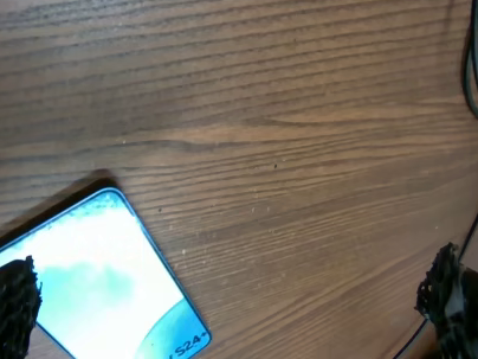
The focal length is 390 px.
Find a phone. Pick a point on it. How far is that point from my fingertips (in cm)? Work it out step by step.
Where the fingertips would meet: at (217, 282), depth ~ 9.5 cm
Phone: at (118, 311), depth ~ 22.7 cm
Ahead = object depth - fingertip depth = 22.7 - 9.5 = 13.2 cm
Right of the fingertips ~ -6.0 cm
Down from the fingertips ~ 6.3 cm
Distance = sqrt(ahead**2 + right**2 + down**2) = sqrt(13.2**2 + (-6.0)**2 + 6.3**2) = 15.8 cm
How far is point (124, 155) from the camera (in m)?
0.200
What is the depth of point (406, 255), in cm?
38.0
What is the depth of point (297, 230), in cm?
28.7
